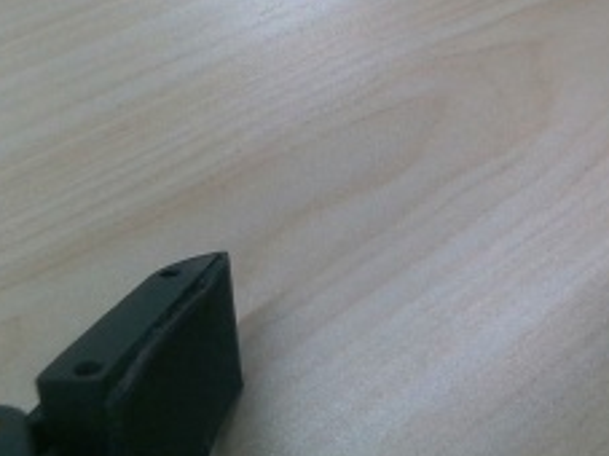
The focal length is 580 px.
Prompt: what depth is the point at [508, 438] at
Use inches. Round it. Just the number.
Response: 4

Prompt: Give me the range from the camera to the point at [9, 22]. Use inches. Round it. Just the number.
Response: 6

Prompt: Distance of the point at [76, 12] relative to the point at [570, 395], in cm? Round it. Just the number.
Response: 15

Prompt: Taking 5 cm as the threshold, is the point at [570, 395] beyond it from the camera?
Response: Yes

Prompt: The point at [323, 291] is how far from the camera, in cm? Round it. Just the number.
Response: 11

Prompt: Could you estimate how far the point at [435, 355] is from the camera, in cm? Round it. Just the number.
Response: 10

